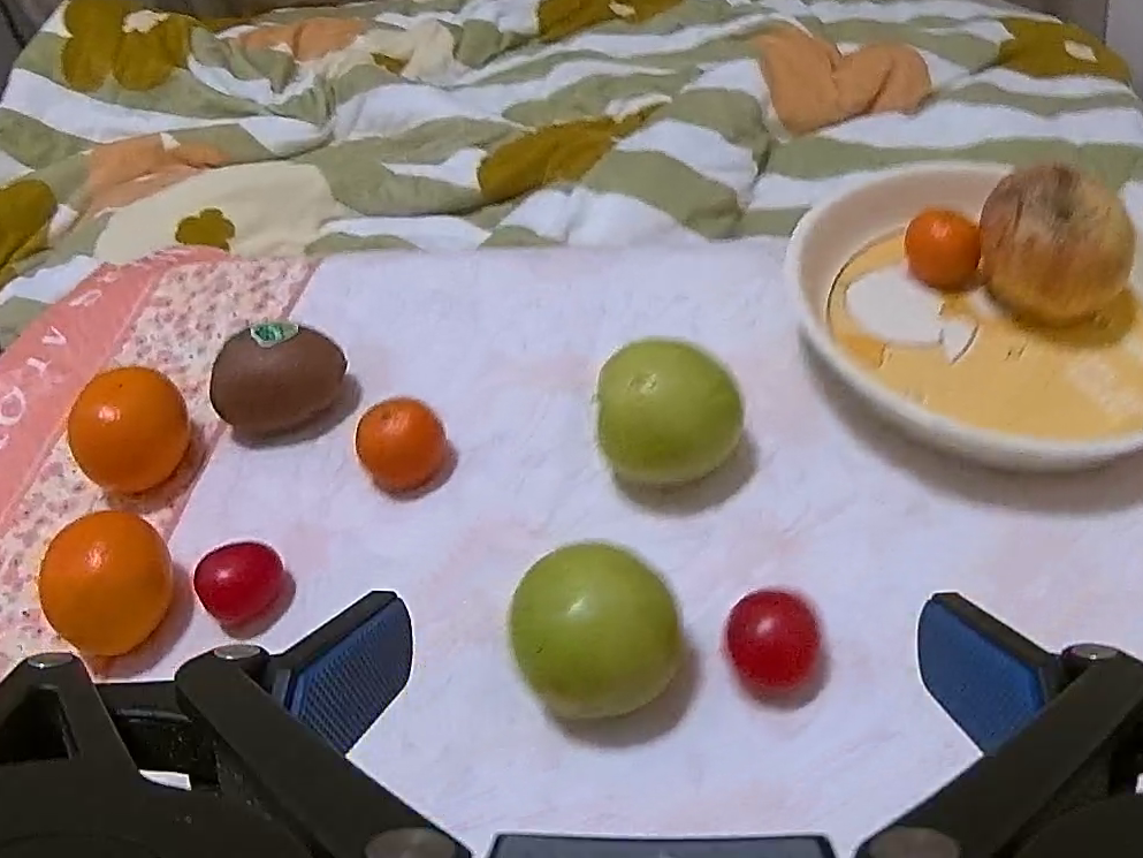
1. Width of the red cherry tomato at (x=771, y=633) please. [inches] Answer in JSON.
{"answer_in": 1.2}
2. Which one is deeper in the image, the cream plate or the red cherry tomato at (x=771, y=633)? Answer in JSON.
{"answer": "cream plate"}
